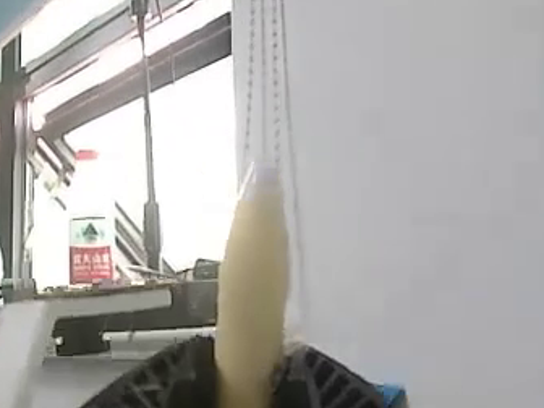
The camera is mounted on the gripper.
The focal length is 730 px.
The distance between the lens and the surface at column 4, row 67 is 1.541 meters.
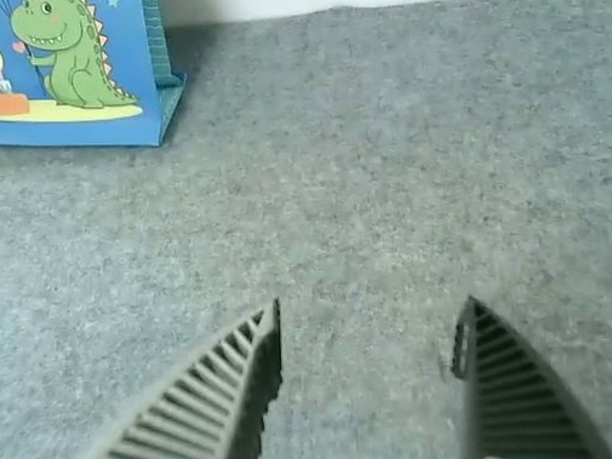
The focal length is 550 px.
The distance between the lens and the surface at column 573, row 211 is 0.342 meters.
